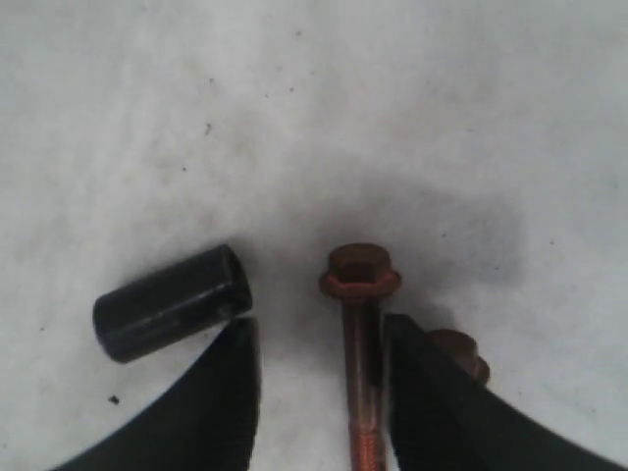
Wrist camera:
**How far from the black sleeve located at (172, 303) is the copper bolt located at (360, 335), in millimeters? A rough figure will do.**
45

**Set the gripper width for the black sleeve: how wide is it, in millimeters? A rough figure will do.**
16

